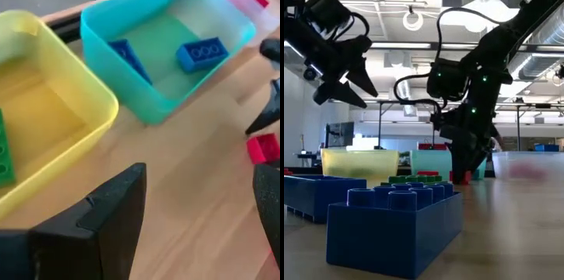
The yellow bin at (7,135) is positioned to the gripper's left.
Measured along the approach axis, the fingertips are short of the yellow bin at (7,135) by 13 centimetres.
